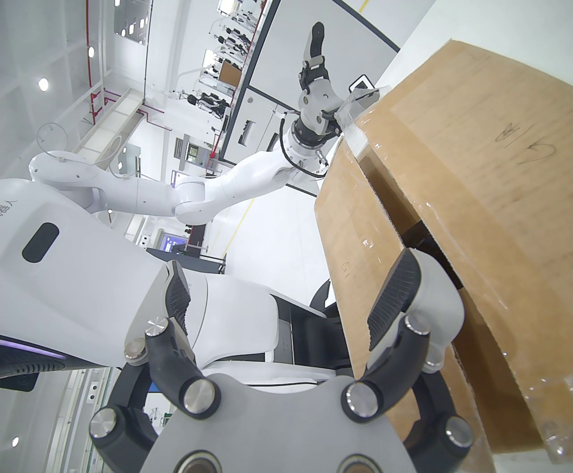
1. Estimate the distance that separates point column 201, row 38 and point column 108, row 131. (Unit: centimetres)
272.0 centimetres.
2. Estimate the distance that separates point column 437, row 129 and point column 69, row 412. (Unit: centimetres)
680.1 centimetres.
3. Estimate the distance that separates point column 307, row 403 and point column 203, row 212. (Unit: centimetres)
54.9 centimetres.
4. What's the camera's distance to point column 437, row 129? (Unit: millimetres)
185 millimetres.
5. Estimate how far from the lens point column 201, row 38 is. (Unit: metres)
4.122 metres.
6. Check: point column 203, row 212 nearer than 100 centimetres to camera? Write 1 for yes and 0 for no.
1
